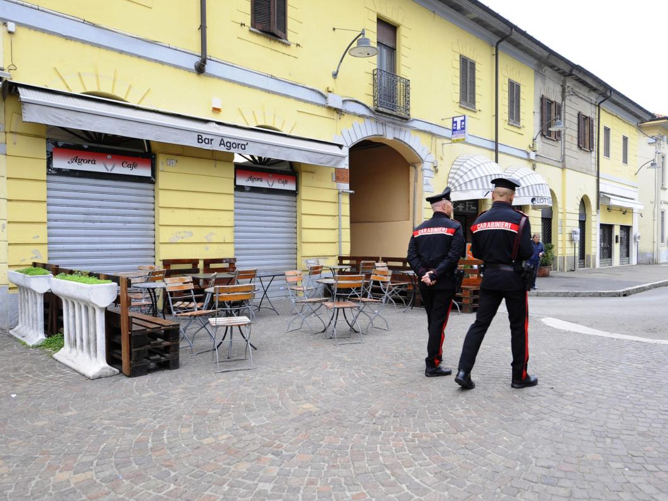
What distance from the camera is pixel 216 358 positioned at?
5577 millimetres

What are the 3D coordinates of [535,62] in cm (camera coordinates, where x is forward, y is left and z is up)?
(1980, -805, 750)

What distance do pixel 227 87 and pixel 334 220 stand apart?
4155mm

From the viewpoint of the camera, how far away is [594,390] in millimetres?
4691

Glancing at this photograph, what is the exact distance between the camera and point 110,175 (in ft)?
29.8

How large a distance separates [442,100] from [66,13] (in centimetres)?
1069

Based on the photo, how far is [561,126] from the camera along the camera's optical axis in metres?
18.6

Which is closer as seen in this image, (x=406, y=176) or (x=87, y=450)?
(x=87, y=450)

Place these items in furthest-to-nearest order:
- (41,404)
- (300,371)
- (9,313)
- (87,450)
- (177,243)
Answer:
1. (177,243)
2. (9,313)
3. (300,371)
4. (41,404)
5. (87,450)

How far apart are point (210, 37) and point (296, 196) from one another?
392 cm

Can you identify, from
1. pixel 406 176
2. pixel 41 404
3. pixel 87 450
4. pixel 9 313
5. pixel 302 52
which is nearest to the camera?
pixel 87 450

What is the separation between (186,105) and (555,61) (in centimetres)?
1660

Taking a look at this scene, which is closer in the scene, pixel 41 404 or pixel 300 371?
pixel 41 404

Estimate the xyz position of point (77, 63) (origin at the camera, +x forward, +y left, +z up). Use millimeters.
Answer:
(8410, 4230, 3095)

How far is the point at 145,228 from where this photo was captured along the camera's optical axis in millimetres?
9603

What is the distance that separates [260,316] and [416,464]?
6.53m

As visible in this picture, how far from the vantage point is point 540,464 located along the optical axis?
3.25 metres

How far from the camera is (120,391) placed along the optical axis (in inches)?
193

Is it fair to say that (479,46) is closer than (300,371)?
No

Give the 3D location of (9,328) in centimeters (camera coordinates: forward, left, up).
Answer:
(767, 487, -117)

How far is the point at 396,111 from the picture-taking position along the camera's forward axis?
1382cm

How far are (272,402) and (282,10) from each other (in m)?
9.57

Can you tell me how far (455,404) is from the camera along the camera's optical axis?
4398 mm
